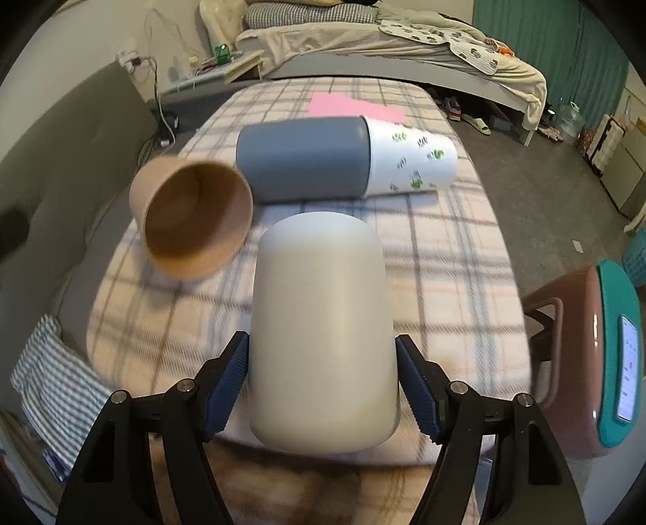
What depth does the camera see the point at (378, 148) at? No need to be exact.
In camera coordinates, the point at (378, 148) has a depth of 161 millimetres.
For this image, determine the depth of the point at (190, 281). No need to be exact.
The estimated depth of the point at (190, 281) from the camera is 182 millimetres.
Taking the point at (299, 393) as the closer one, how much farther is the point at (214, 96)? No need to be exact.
The point at (214, 96) is farther from the camera than the point at (299, 393) by 573 millimetres.
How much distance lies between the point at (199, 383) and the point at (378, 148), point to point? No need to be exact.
The 3D distance between the point at (199, 383) and the point at (378, 148) comes to 175 millimetres.
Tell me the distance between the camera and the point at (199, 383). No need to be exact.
The z-distance from the camera to the point at (199, 383) is 72 millimetres.
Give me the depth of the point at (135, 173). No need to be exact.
The distance between the lens and the point at (135, 173) is 656 millimetres.
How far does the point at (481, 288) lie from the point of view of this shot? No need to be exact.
The range from the camera to the point at (481, 288) is 162 millimetres.
